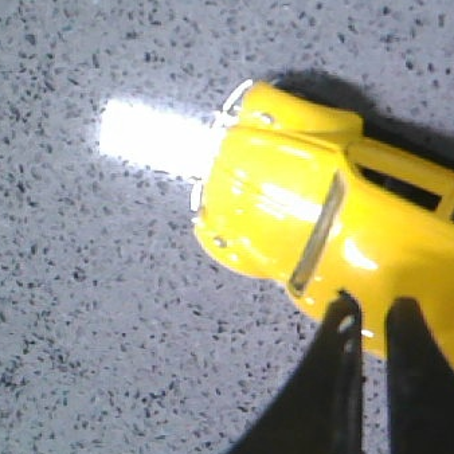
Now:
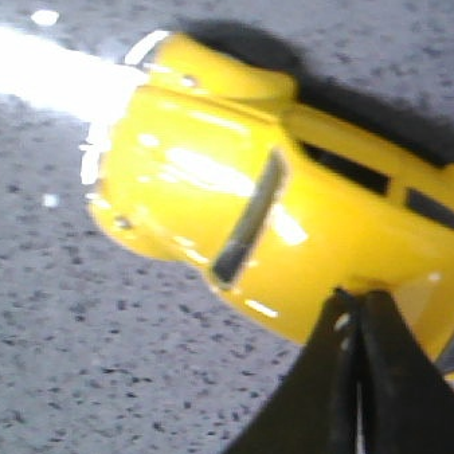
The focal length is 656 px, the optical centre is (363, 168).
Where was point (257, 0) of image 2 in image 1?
out of view
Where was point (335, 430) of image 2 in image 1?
on the gripper
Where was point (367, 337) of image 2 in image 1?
on the gripper
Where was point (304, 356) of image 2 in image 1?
on the gripper
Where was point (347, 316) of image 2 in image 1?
on the gripper
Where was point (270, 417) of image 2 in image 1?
on the gripper
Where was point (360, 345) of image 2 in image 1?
on the gripper
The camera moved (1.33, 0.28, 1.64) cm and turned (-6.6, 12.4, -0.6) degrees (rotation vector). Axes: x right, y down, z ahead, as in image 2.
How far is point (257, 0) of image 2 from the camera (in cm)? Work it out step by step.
In image 1: out of view, so can't triangulate
Depth by eye ≈ 15.0 cm
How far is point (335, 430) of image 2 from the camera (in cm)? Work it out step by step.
In image 1: it moves with the camera, so can't triangulate
Depth by eye ≈ 7.5 cm
